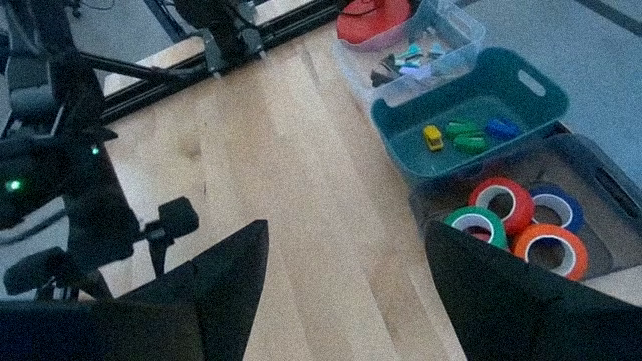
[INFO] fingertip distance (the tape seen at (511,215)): 12.0 in
